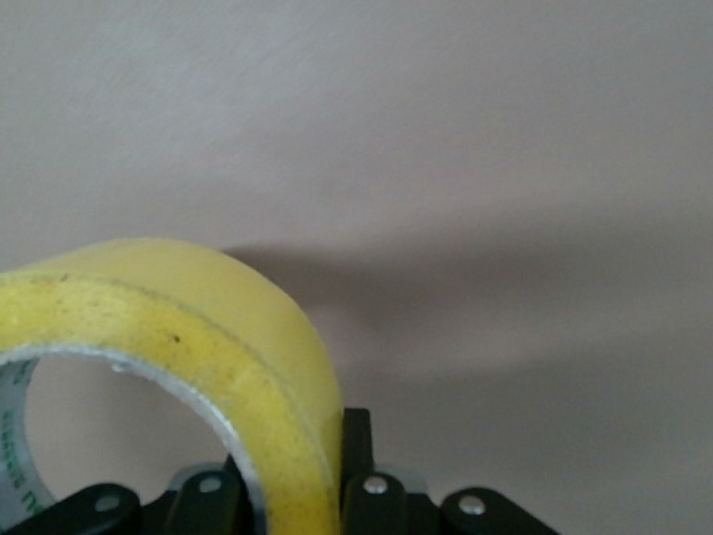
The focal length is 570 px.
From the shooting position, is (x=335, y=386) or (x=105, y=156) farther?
(x=105, y=156)

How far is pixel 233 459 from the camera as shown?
0.430ft

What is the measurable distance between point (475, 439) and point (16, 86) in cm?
23.3

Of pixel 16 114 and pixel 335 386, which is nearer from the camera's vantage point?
pixel 335 386

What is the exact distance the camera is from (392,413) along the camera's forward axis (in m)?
0.237

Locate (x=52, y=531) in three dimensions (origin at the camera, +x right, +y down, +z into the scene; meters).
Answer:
(-0.055, 0.048, 0.104)

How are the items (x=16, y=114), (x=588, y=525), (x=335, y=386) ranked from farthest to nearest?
(x=588, y=525)
(x=16, y=114)
(x=335, y=386)

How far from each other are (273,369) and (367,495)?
32 mm

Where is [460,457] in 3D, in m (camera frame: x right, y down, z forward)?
(0.043, 0.078, 0.240)

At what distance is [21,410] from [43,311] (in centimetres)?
6.9

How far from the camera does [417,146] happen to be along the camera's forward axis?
21.7 cm

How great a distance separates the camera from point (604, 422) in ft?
0.769

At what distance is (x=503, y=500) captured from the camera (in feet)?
0.374

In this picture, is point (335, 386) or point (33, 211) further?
point (33, 211)

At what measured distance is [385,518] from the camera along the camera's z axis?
110mm

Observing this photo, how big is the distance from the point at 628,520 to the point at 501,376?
0.082 m

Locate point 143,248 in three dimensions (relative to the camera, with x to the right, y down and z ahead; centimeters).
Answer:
(-5.3, -0.5, 14.2)

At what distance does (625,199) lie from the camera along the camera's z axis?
0.218 metres

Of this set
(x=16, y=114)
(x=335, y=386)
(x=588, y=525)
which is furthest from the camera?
(x=588, y=525)

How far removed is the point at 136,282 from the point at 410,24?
0.489 feet

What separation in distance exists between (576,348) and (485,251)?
5.4 centimetres

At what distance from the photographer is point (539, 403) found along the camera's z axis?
9.21 inches

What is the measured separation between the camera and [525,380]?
0.233 metres
